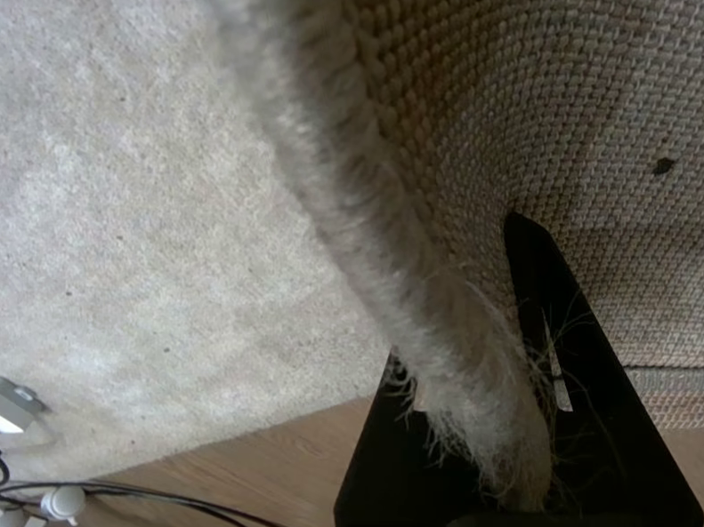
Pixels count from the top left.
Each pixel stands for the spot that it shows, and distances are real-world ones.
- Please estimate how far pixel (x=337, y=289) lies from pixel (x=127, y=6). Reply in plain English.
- A straight line from pixel (x=337, y=289) to pixel (x=127, y=6) would be 19.7cm long.
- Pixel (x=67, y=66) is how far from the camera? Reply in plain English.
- The distance between the camera and pixel (x=67, y=66) comes out to 30.8cm.
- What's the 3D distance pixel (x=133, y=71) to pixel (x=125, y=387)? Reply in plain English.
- The 3D distance between pixel (x=133, y=71) and pixel (x=125, y=387) comes to 35.3cm.
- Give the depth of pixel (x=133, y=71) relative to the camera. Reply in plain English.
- In camera coordinates, pixel (x=133, y=71) has a depth of 30.0cm.
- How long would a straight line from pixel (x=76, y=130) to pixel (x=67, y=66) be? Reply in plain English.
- Between pixel (x=76, y=130) and pixel (x=67, y=66), the distance is 4.1cm.
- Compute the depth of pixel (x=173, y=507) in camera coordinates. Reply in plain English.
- From where the picture was taken, pixel (x=173, y=507) is about 82.3cm away.
